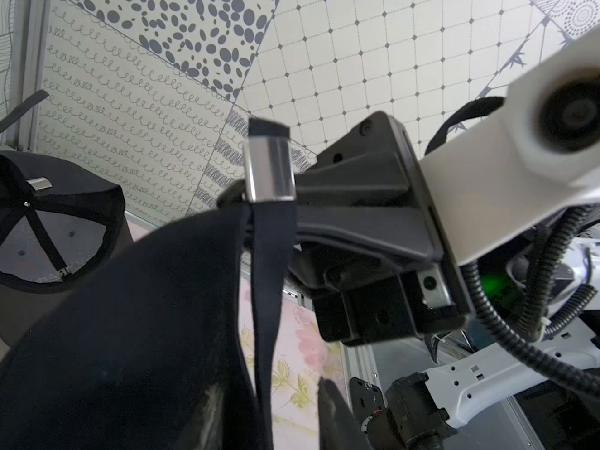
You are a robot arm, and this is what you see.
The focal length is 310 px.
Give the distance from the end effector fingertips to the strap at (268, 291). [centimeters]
~3.2 cm
